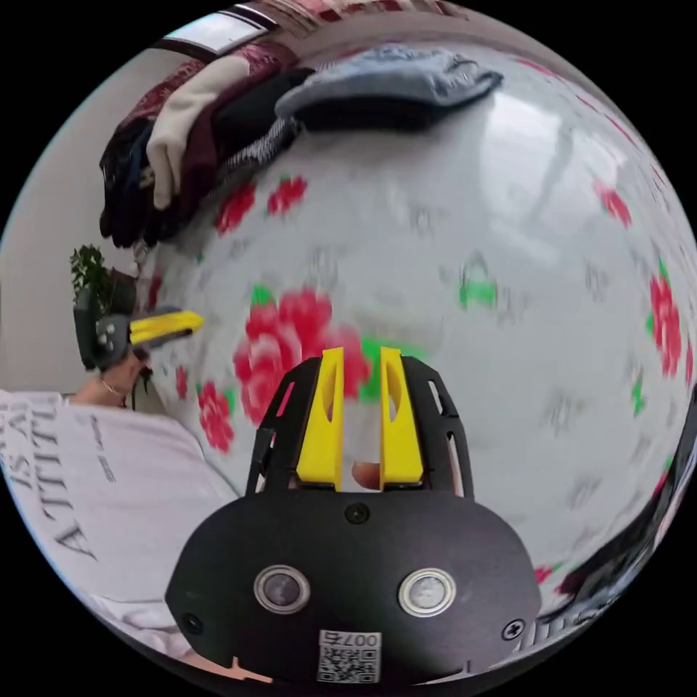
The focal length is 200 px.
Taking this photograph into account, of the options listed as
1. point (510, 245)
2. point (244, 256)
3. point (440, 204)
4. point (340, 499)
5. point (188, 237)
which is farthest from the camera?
point (188, 237)

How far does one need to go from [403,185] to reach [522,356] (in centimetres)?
20.6

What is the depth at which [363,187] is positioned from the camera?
0.190m

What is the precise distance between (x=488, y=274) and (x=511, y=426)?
0.131 meters

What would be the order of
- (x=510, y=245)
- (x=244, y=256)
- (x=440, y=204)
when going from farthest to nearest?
(x=244, y=256) > (x=440, y=204) > (x=510, y=245)

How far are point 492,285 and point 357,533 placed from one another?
0.618ft

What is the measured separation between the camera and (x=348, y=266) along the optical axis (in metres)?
0.197

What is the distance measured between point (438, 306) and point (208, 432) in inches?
16.46

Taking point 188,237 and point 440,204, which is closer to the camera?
point 440,204

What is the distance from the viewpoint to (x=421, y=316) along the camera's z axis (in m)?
0.167

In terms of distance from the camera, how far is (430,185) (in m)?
0.159

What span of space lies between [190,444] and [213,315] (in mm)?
282

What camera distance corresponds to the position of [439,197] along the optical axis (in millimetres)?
156

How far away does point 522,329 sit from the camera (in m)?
0.131

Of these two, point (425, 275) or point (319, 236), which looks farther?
point (319, 236)

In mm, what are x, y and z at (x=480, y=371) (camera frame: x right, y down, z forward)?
(110, 14, 146)

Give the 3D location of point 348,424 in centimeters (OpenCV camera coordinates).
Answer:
(0.1, 6.9, 19.4)

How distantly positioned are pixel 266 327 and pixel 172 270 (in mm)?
496

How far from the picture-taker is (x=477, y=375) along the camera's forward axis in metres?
0.147

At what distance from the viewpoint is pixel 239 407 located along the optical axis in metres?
0.267

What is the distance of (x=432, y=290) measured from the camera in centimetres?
16.3

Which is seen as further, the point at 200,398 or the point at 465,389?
the point at 200,398

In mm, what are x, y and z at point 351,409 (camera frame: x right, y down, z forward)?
(5, 53, 192)
